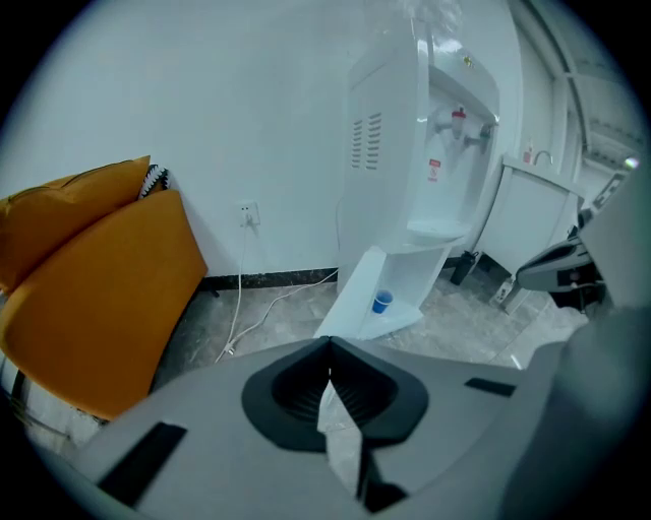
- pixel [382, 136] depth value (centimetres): 24
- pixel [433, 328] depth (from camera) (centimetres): 55
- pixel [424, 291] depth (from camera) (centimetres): 52
